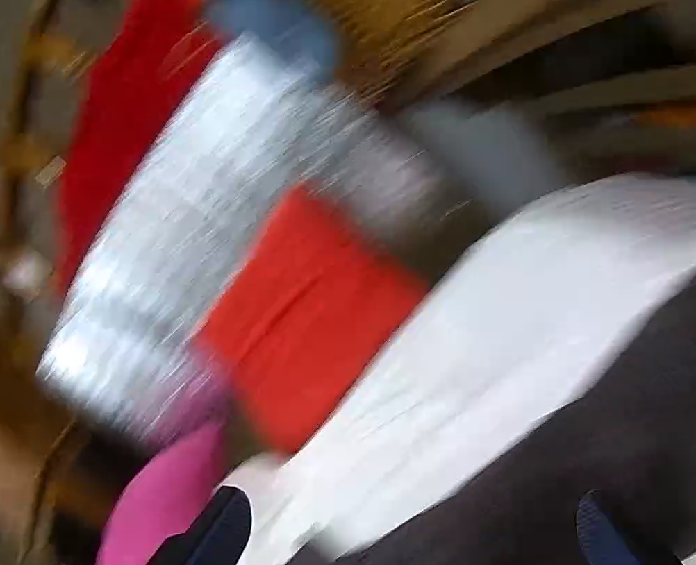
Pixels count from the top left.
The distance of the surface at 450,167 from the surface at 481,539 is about 77.0 cm.
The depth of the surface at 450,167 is 86.7 cm.
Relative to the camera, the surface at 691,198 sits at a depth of 30.8 cm.
